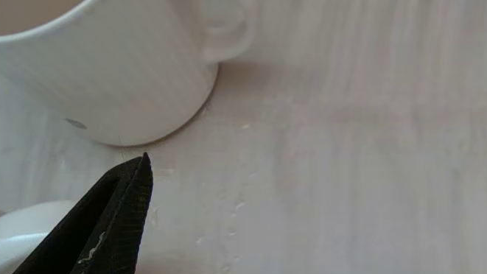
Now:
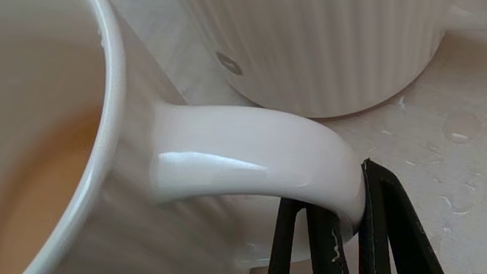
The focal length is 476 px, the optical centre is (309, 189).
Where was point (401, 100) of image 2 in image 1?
[203, 115]
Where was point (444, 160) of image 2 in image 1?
[236, 144]
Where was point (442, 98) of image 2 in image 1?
[228, 106]
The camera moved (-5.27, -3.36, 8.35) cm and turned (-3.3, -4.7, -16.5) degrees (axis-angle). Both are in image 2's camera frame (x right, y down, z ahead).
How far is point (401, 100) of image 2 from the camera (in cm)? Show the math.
In image 1: (203, 115)
Lens distortion: small
Without the rotation = (203, 115) rotated by (3.3, 4.7, 16.5) degrees = (271, 67)
Parallax in x = 271 - 401 = -130 px
Pixels from centre = 271 - 309 = -38 px
Depth = (focal length * move right - pixels from centre * move ahead) / parallax = (476 * (-5.27) - (-38) * 8.35) / (-130) = (-2508.52 - (-317.3)) / (-130) = -2191.22 / (-130) = 16.9 cm
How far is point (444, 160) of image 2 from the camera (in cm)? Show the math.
In image 1: (236, 144)
Lens distortion: small
Without the rotation = (236, 144) rotated by (3.3, 4.7, 16.5) degrees = (294, 104)
Parallax in x = 294 - 444 = -150 px
Pixels from centre = 294 - 309 = -15 px
Depth = (focal length * move right - pixels from centre * move ahead) / parallax = (476 * (-5.27) - (-15) * 8.35) / (-150) = (-2508.52 - (-125.25)) / (-150) = -2383.27 / (-150) = 15.9 cm
